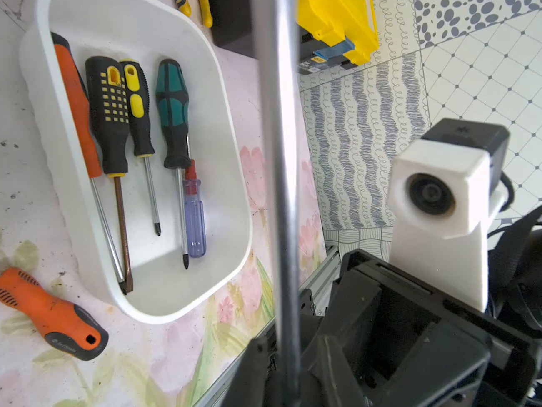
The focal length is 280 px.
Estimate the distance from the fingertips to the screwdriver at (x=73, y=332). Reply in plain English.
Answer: approx 18.9 centimetres
